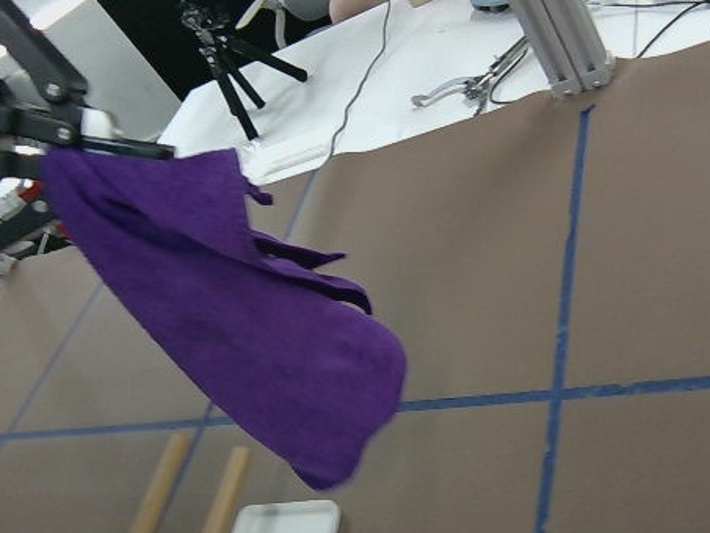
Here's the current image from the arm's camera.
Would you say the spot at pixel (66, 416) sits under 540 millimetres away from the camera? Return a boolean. false
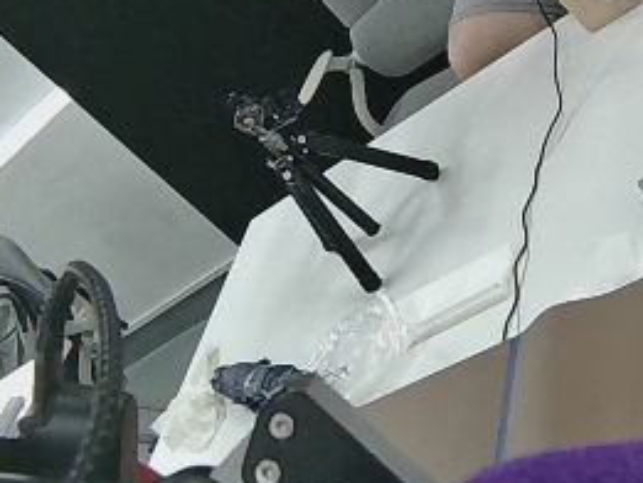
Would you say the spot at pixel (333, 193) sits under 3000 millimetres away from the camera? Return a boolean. true
